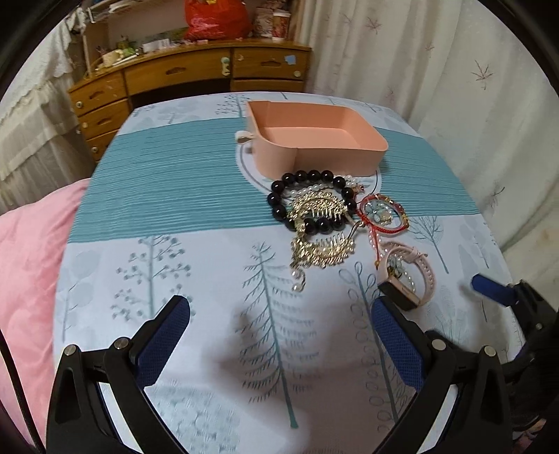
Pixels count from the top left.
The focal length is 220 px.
The table near <174, 174> lies at roughly 23.5 cm from the camera.
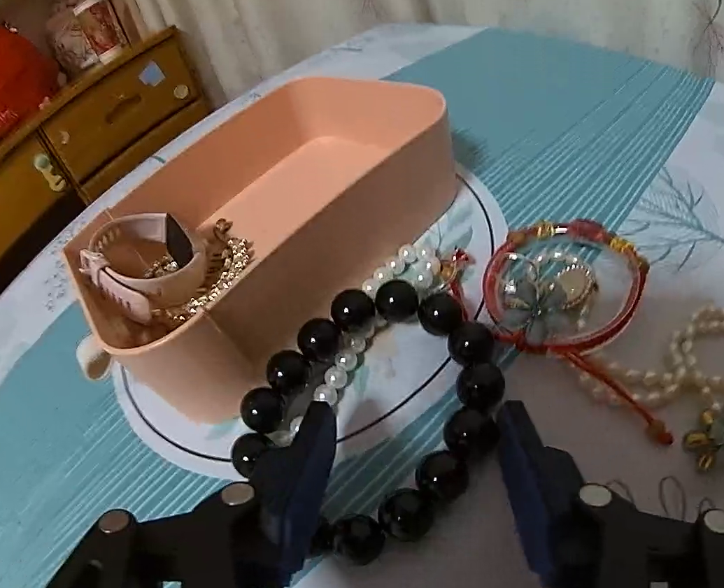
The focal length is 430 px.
The pink tray near <343, 224> lies at roughly 15.1 cm from the camera.
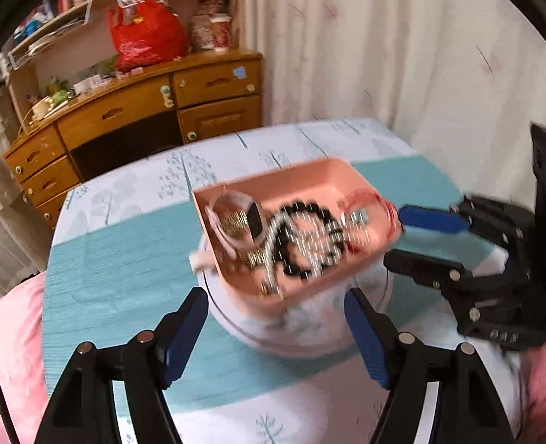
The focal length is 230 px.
The tree-printed table near <132, 248> lies at roughly 23.0 cm from the camera.
